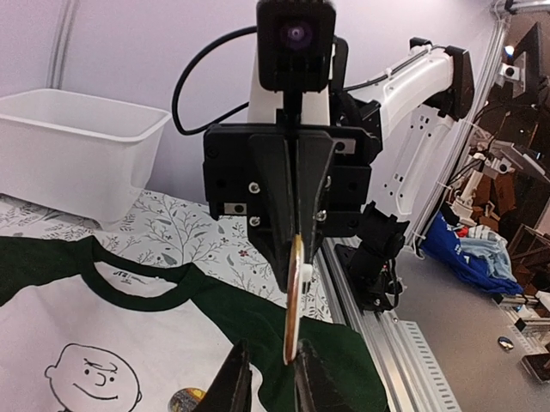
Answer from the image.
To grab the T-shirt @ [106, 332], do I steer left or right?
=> left
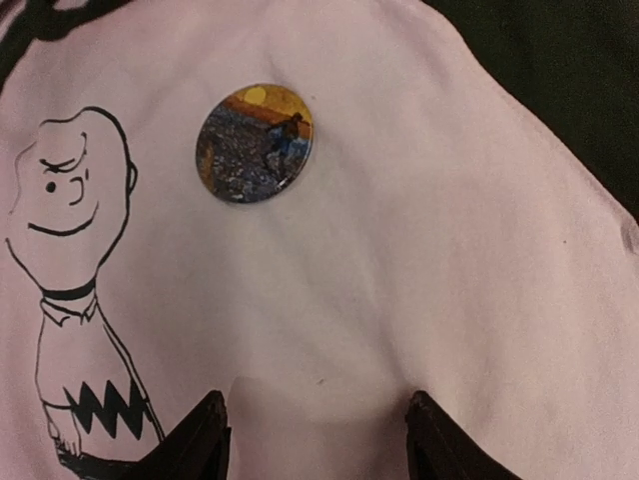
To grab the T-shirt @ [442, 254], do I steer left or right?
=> right
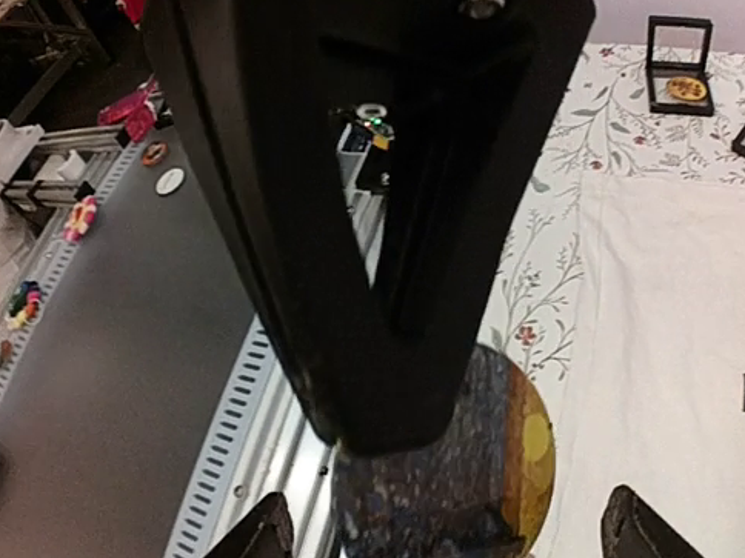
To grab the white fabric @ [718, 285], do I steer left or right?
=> right
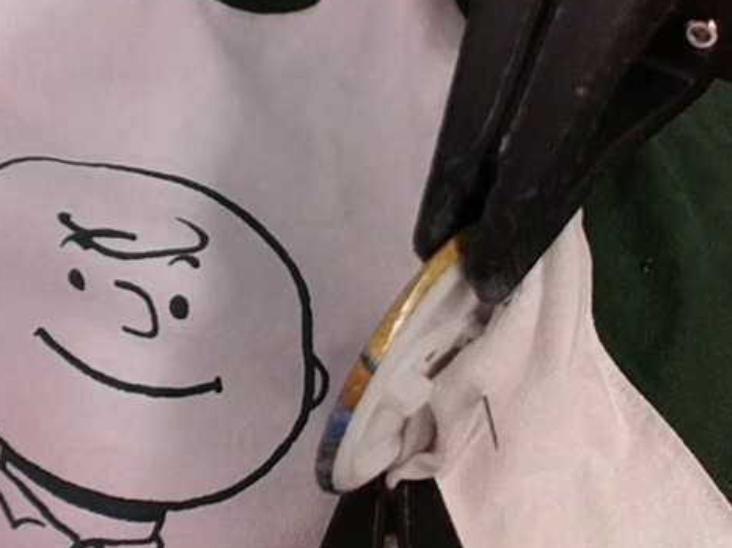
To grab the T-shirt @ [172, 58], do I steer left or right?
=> left
